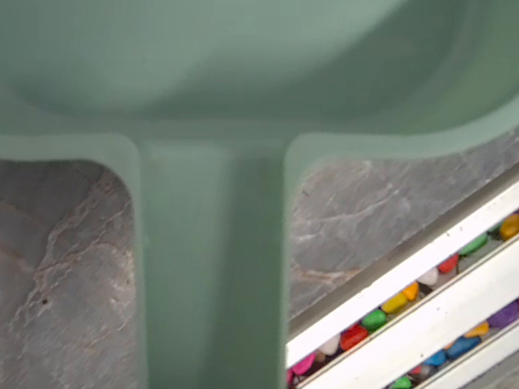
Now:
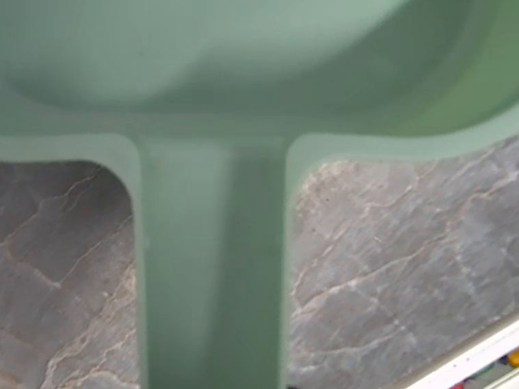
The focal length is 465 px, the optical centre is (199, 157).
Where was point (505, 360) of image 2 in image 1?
[496, 233]
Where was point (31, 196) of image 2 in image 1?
hidden
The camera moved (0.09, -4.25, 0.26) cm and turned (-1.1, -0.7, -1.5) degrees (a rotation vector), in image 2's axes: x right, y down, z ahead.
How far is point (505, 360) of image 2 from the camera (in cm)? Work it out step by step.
In image 1: (496, 233)
Lens distortion: small, but non-square pixels can throw off triangulation
Depth ≈ 16.1 cm
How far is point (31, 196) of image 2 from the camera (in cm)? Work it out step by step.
In image 1: hidden, so can't triangulate
Depth ≈ 13.5 cm
